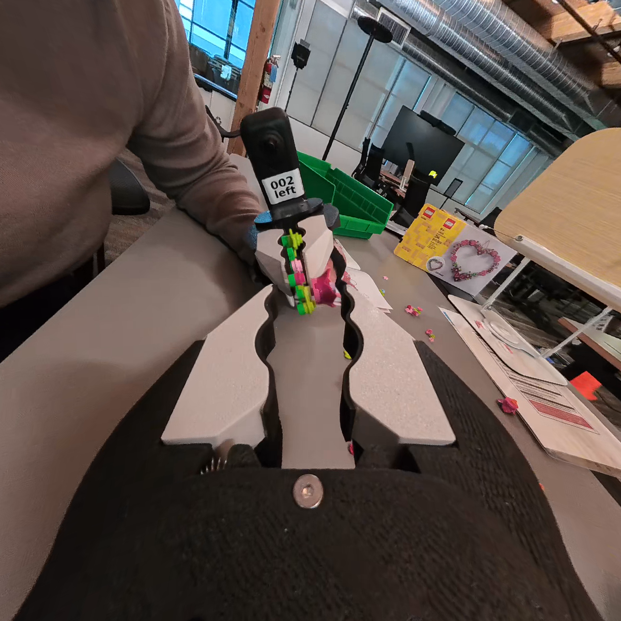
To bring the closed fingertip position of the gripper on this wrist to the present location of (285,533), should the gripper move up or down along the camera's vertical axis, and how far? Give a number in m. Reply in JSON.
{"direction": "down", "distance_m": 0.052}

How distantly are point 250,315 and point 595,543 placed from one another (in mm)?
368

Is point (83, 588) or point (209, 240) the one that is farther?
point (209, 240)

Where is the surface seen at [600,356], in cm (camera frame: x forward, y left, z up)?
(131.1, -145.9, -23.2)

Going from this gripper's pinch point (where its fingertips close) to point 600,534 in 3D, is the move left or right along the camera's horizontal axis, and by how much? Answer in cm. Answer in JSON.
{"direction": "right", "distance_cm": 27.0}

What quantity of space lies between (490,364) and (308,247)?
395 mm

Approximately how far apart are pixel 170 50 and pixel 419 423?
368mm

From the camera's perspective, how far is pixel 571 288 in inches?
130.70

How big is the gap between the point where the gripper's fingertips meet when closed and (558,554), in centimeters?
12.9

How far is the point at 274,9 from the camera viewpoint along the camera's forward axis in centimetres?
218.2

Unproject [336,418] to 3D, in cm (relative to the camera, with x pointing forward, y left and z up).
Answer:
(22.5, -2.3, -9.3)

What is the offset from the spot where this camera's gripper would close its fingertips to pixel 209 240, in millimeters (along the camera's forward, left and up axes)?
(214, 143, 86)

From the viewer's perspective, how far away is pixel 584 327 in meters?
0.452

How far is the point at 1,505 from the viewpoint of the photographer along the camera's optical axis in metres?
0.117

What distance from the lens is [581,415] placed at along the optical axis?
1.342 feet

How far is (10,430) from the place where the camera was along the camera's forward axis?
13.7 cm

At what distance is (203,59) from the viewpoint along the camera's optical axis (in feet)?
14.065

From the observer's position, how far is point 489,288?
152.57 inches

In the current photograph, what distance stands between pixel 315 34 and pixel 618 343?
6.628 meters

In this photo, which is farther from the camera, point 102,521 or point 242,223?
point 242,223

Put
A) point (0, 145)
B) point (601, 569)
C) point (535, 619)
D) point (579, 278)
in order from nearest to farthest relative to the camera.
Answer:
point (535, 619) < point (0, 145) < point (601, 569) < point (579, 278)

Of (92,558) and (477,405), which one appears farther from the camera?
(477,405)

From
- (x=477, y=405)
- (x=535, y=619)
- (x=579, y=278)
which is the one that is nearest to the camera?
(x=535, y=619)

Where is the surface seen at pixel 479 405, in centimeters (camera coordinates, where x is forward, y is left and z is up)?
(7.1, -4.6, -2.6)

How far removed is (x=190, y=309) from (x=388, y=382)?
0.226m

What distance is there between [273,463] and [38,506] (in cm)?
11.6

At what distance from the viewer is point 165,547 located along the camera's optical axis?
0.043 meters
